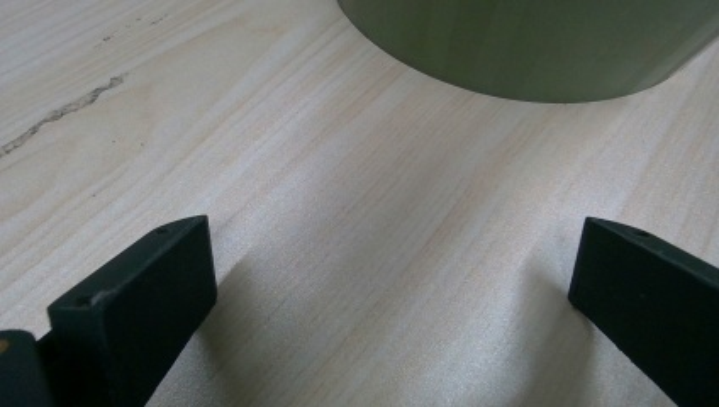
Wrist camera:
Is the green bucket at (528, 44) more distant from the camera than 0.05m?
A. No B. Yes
B
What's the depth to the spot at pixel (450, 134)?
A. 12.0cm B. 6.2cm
A
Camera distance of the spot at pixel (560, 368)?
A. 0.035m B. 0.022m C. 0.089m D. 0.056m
C
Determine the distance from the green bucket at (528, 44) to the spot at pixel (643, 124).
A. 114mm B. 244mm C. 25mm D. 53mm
D
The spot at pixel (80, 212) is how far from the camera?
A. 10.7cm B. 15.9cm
A
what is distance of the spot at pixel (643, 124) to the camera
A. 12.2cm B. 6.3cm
A
